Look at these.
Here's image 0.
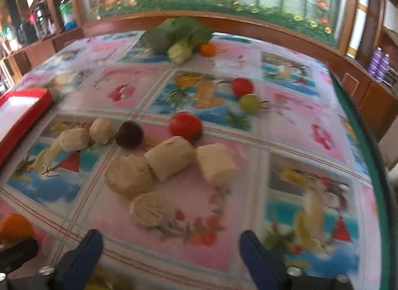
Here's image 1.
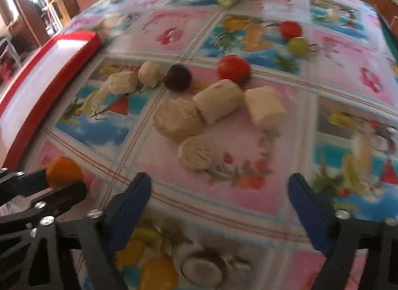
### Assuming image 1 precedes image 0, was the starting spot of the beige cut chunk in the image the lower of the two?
no

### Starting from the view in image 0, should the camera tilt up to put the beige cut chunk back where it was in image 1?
no

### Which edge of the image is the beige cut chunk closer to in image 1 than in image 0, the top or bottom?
top

